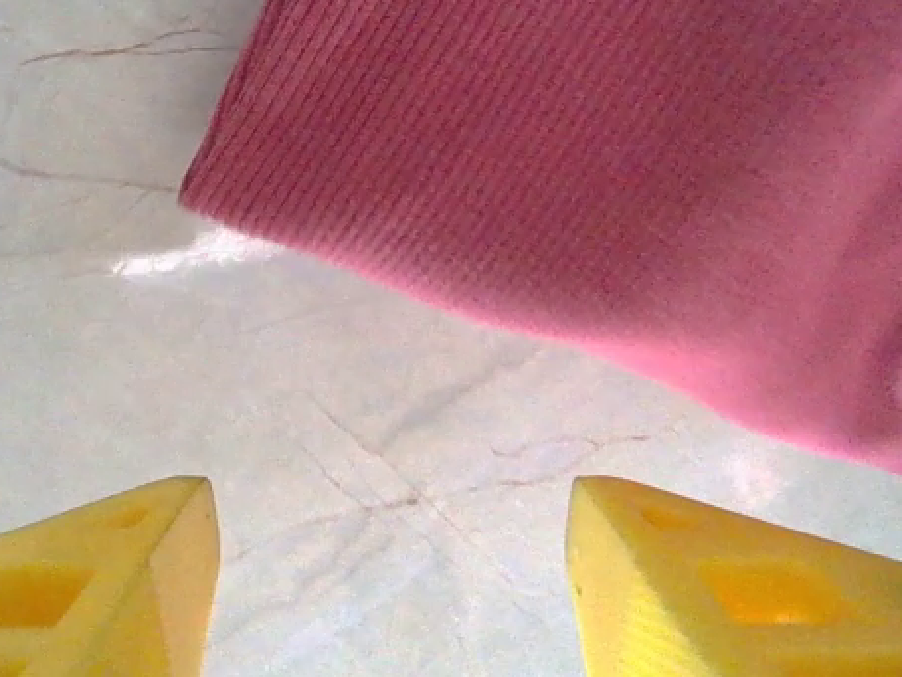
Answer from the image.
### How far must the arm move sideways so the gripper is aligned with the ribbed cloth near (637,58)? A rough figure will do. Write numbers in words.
thirty-seven millimetres right

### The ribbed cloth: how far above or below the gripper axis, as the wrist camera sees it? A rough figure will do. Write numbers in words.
forty-four millimetres up

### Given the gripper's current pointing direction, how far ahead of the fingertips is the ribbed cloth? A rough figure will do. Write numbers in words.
forty-six millimetres

